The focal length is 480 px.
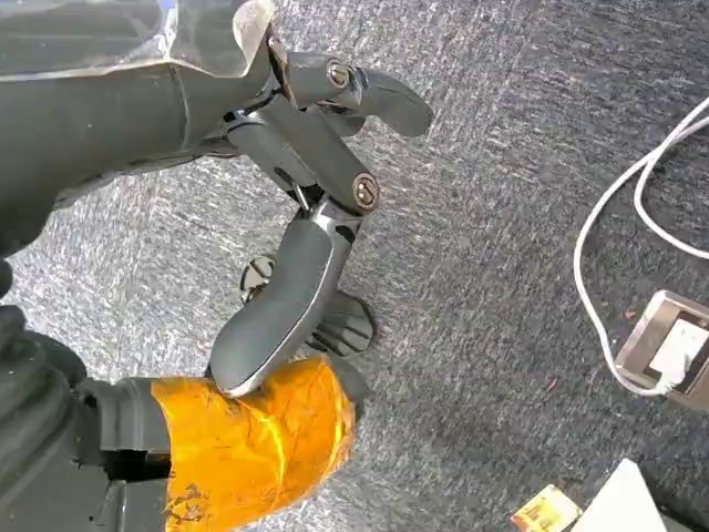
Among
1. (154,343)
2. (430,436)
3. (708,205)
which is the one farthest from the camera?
(154,343)

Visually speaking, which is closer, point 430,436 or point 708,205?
point 708,205

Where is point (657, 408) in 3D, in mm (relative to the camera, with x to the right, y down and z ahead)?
(377, 178, 586)

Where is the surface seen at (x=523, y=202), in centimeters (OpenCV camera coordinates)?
(21.9, -8.3, 61.6)

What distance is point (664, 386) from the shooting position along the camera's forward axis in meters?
0.550

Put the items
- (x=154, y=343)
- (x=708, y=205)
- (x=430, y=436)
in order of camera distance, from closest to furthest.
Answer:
(x=708, y=205) → (x=430, y=436) → (x=154, y=343)

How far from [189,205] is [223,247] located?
96 millimetres

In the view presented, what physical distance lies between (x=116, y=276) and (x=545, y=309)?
751mm

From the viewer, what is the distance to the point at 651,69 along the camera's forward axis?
55.1 centimetres

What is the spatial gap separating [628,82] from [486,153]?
179 mm

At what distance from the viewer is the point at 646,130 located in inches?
22.00

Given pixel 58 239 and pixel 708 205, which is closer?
pixel 708 205

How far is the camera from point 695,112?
20.29 inches

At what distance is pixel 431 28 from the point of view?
2.078 ft

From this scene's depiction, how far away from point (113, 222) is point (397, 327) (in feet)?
1.866

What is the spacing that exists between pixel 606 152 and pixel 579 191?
0.054 meters

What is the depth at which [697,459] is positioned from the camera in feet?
1.890

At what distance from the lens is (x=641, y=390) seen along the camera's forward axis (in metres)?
0.551

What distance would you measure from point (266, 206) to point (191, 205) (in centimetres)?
14.8

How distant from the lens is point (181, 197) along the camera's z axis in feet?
2.678

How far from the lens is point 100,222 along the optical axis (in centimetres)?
89.1

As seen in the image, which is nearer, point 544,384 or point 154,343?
point 544,384

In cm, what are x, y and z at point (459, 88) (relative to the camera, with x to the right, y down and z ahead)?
(13.8, -23.6, 62.9)
